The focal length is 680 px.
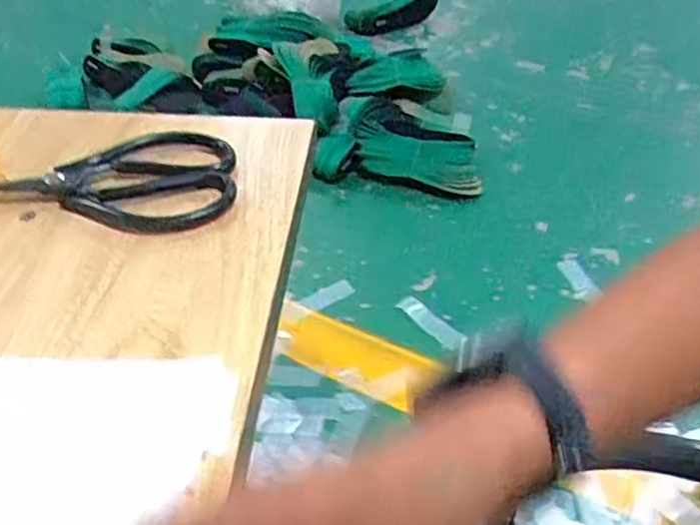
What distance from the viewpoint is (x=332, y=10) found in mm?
2370

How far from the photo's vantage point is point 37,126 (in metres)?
0.525

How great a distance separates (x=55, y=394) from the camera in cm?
33.2

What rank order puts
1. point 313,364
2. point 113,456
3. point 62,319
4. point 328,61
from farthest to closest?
point 328,61 → point 313,364 → point 62,319 → point 113,456

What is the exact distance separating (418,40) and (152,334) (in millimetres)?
2042

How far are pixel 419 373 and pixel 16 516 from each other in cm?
103.7

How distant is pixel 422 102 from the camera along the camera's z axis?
190.7 cm

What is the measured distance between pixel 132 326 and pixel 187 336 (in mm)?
35

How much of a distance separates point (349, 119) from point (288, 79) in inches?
8.26

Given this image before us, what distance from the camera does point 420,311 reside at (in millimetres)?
1442

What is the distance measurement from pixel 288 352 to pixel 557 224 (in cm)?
69.8

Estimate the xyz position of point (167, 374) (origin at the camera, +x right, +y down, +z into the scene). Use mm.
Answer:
(-90, 55, 331)

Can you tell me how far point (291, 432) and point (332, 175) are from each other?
76.1cm

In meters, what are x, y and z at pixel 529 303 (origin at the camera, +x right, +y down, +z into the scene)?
(0.372, 0.086, 1.434)

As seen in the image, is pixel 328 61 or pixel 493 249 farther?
pixel 328 61

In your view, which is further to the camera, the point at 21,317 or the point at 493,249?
the point at 493,249

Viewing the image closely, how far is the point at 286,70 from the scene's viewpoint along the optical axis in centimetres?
183.7

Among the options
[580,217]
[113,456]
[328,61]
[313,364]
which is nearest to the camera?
[113,456]

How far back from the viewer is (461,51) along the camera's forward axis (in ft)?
7.224

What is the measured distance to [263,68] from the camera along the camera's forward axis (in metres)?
1.840

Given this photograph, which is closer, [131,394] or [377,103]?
[131,394]

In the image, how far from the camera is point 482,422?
0.236 meters

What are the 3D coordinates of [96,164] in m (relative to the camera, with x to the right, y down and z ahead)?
(-0.173, -0.067, 0.457)
